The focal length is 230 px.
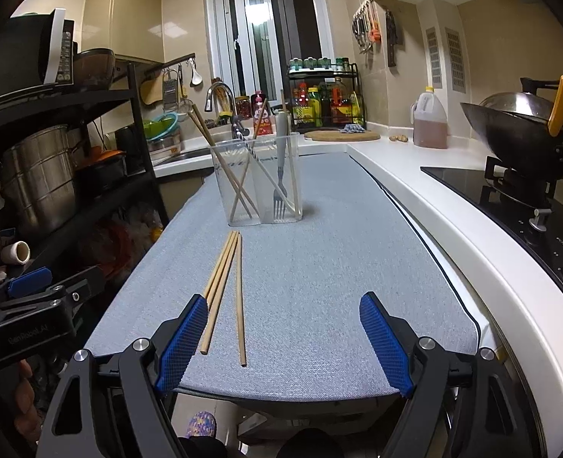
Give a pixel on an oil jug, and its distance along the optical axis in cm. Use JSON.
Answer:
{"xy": [429, 121], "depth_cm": 67.2}

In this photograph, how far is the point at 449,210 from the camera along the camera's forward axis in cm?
27.9

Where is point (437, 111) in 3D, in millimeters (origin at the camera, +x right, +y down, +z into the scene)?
(580, -446, 648)

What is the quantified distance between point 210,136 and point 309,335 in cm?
32.5

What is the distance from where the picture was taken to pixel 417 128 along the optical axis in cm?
72.9

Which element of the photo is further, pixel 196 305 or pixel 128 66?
pixel 128 66

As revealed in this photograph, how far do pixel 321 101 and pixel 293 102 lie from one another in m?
0.155

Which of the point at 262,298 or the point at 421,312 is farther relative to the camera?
the point at 262,298

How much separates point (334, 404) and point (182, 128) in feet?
5.142

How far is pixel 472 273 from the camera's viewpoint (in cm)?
19.7

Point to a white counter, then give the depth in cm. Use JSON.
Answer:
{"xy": [473, 232], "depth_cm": 22.4}

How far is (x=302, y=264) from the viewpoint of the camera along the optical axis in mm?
308

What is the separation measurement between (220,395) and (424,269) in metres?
0.275

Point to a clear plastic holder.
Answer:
(258, 182)

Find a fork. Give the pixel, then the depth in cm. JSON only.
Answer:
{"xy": [280, 190], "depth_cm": 39.6}

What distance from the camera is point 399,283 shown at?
0.813 ft

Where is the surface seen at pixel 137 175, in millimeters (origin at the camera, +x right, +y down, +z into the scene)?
(-619, -237, 847)

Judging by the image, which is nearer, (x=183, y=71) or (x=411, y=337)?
(x=411, y=337)

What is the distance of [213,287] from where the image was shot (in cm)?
28.0

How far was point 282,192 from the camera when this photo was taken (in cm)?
39.9

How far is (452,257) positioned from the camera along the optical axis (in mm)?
239
